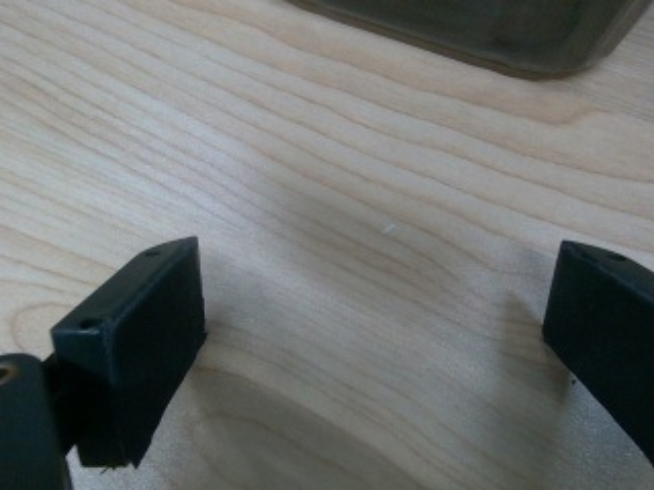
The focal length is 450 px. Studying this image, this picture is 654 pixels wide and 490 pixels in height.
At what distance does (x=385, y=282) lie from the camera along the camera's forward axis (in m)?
0.107

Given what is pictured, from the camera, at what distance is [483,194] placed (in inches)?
4.66

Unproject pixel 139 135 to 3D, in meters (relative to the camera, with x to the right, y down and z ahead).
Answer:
(-0.055, -0.032, 0.130)

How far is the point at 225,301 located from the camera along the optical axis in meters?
0.105

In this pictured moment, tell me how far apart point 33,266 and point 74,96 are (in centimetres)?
5.9

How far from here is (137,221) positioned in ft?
0.381

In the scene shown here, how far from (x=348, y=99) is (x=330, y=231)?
0.154 feet

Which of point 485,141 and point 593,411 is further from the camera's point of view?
point 485,141

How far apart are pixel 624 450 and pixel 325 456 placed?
0.061 m

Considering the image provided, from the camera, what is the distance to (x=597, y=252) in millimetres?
81

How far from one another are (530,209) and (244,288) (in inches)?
3.01

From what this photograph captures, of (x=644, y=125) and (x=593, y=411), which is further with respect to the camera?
(x=644, y=125)

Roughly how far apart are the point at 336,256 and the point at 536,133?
7.1cm

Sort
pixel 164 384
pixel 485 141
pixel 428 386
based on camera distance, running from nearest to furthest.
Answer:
1. pixel 164 384
2. pixel 428 386
3. pixel 485 141

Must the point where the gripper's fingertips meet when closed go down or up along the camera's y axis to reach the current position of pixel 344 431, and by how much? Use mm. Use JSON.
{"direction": "down", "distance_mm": 32}

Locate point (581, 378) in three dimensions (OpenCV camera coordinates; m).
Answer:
(0.047, 0.025, 0.082)

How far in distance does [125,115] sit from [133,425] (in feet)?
0.330

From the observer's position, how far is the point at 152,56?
0.479 feet

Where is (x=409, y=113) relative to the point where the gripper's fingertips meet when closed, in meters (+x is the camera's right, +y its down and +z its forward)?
(0.015, -0.046, 0.020)

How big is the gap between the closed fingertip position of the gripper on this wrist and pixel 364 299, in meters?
0.010

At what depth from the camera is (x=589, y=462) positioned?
8.8cm

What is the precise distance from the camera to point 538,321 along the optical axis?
0.335 feet

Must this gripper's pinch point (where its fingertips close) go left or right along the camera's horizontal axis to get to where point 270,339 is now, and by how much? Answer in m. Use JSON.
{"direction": "left", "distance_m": 0.022}

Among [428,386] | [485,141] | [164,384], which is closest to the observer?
[164,384]

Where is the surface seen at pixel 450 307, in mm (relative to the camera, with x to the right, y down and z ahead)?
(29, 15, 104)

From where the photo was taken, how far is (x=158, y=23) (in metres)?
0.154

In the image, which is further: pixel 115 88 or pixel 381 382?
pixel 115 88
